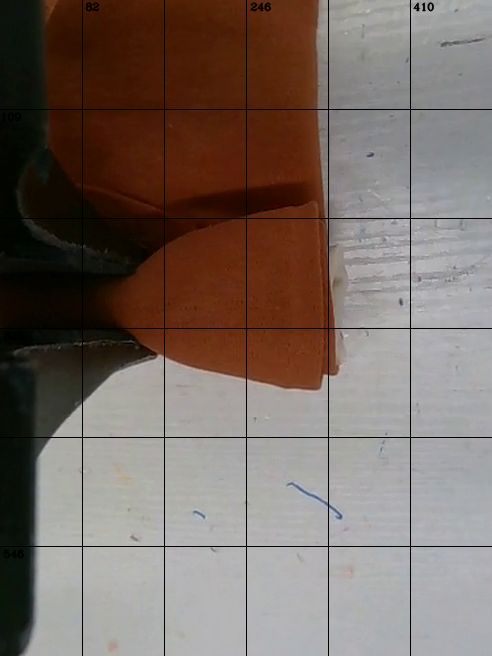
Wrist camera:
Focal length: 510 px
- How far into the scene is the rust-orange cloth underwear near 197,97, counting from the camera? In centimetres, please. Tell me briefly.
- 12.0cm from the camera.
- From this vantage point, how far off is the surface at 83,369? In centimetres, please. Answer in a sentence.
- The camera is 9.0cm from the surface at 83,369.
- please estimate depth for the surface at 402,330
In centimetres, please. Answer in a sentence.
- I'd estimate 14.9cm.
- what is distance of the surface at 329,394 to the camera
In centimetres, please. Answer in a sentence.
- I'd say 16.0cm.
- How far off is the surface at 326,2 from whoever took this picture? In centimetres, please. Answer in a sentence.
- I'd say 12.2cm.
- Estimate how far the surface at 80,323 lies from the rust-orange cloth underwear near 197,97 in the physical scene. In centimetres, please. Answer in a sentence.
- My estimate is 6.0cm.
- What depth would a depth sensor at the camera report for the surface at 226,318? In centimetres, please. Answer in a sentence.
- The surface at 226,318 sits about 11.7cm away.
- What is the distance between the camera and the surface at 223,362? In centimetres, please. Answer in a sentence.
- The surface at 223,362 sits about 12.1cm away.
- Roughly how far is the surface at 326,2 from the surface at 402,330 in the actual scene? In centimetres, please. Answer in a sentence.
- It's about 8.7cm.
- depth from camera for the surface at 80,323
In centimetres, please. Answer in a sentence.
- The depth is 12.0cm.
